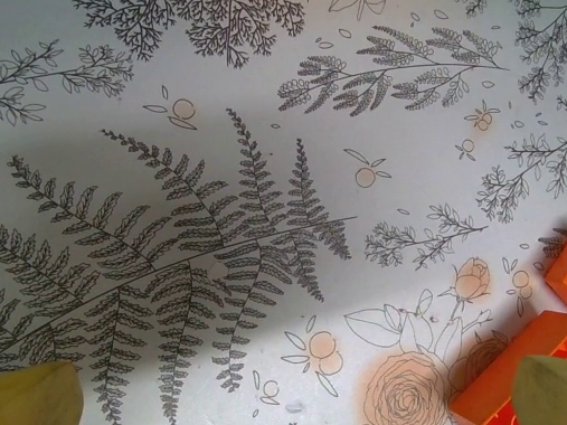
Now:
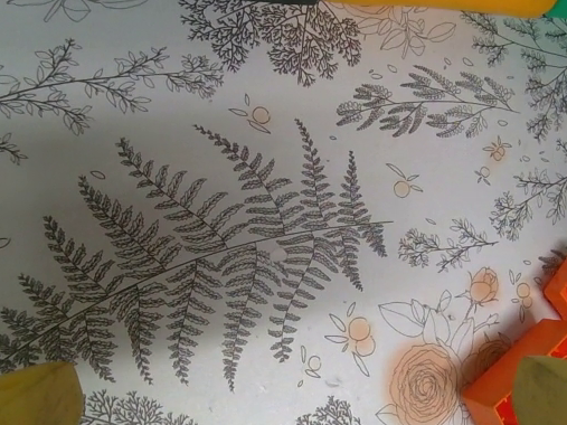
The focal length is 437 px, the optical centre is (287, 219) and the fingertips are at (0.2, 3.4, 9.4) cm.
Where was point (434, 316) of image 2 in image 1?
[413, 320]
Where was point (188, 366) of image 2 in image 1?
[120, 408]
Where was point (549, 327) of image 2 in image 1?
[552, 320]
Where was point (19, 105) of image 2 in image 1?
out of view
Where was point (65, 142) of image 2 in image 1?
out of view
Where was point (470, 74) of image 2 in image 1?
[444, 29]
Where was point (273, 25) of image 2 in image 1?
out of view
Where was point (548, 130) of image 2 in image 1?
[546, 86]
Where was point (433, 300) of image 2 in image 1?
[410, 302]
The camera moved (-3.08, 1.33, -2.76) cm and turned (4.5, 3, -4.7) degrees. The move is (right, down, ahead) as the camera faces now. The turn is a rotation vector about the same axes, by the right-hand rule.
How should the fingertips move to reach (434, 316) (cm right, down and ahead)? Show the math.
Match in image 1: (413, 320)
Lens distortion: small
With the camera's turn undone = (413, 320) rotated by (-4.5, -3, 4.7) degrees = (381, 365)
Disparity in x = 381 − 434 = -53 px
Pixels from centre = 381 − 287 = 94 px
Depth = (focal length × move right − pixels from centre × move ahead) ÷ disparity = (437 × (-3.08) − 94 × (-2.76)) ÷ (-53) = (-1345.96 − (-259.44)) ÷ (-53) = -1086.52 ÷ (-53) = 20.5 cm
Right of the camera = (x − centre x) × depth ÷ focal length = (434 − 287) × 20.5 ÷ 437 = 6.9 cm
Down from the camera = (y − centre y) × depth ÷ focal length = (316 − 219) × 20.5 ÷ 437 = 4.6 cm
Offset = (right, down, depth) − fingertips = (6.9, 4.6, 20.5) − (0.2, 3.4, 9.4) = (6.7, 1.2, 11.1) cm
Would the fingertips close on that exact spot? no
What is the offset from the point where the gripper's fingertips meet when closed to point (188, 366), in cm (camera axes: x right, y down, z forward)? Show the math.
Match in image 1: (120, 408)
Lens distortion: small
With the camera's turn undone = (120, 408) rotated by (-4.5, -3, 4.7) degrees = (69, 439)
Disparity in x = 69 − 188 = -119 px
Pixels from centre = 69 − 287 = -218 px
Depth = (focal length × move right − pixels from centre × move ahead) ÷ disparity = (437 × (-3.08) − (-218) × (-2.76)) ÷ (-119) = (-1345.96 − 601.68) ÷ (-119) = -1947.64 ÷ (-119) = 16.4 cm
Right of the camera = (x − centre x) × depth ÷ focal length = (188 − 287) × 16.4 ÷ 437 = -3.7 cm
Down from the camera = (y − centre y) × depth ÷ focal length = (366 − 219) × 16.4 ÷ 437 = 5.5 cm
Offset = (right, down, depth) − fingertips = (-3.7, 5.5, 16.4) − (0.2, 3.4, 9.4) = (-3.9, 2.1, 7.0) cm
Would the fingertips close on that exact spot? no
